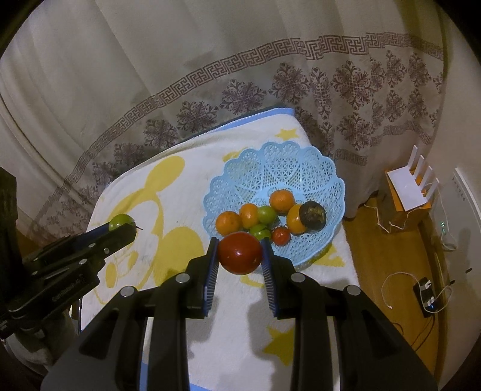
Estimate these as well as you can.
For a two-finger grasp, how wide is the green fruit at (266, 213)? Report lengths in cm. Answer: about 2.7 centimetres
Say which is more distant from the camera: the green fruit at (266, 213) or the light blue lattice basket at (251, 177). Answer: the light blue lattice basket
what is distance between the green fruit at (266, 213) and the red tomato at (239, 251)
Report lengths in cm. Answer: about 16.3 centimetres
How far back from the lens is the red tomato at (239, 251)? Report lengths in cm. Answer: about 10.6 centimetres
